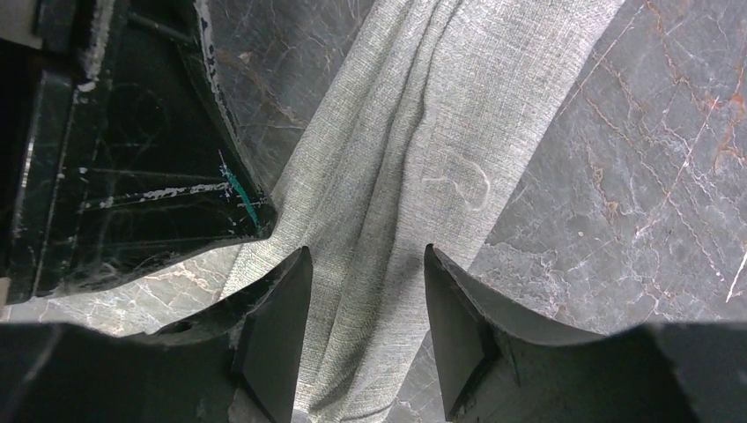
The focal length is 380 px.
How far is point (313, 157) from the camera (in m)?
0.152
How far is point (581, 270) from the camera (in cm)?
21.8
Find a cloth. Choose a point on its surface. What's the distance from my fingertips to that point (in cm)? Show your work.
Where the fingertips would meet: pixel (367, 255), depth ~ 15.0 cm
Cloth: pixel (457, 75), depth ~ 15.0 cm
Ahead = object depth - fingertip depth = 15.0 - 15.0 = 0.0 cm
Right of the fingertips ~ 3.6 cm
Down from the fingertips ~ -7.1 cm
Straight-line distance = sqrt(ahead**2 + right**2 + down**2) = sqrt(0.0**2 + 3.6**2 + (-7.1)**2) = 8.0 cm
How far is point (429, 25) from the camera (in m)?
0.143
